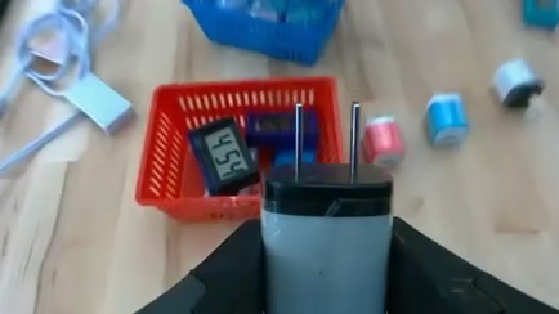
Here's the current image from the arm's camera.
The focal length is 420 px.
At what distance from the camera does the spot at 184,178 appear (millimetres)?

369mm

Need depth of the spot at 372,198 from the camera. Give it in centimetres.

8.3cm

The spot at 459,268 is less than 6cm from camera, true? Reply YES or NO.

NO

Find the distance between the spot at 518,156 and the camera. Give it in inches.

14.3in

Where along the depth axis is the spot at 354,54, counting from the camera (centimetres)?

44.1cm

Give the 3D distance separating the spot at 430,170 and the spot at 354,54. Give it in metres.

0.153m

